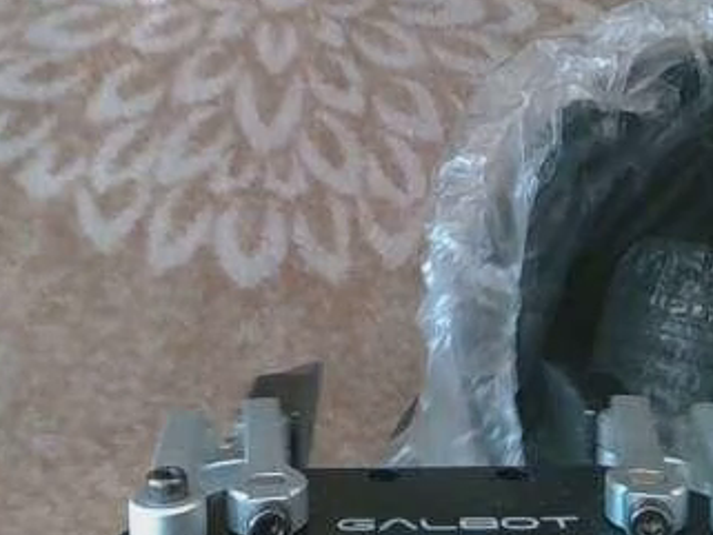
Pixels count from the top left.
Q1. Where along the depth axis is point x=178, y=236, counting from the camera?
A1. ~20.3 inches

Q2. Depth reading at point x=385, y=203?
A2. ~21.1 inches

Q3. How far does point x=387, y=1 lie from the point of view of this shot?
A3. ~24.0 inches

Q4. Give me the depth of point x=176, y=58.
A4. ~22.6 inches

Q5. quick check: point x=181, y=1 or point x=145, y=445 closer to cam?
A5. point x=145, y=445

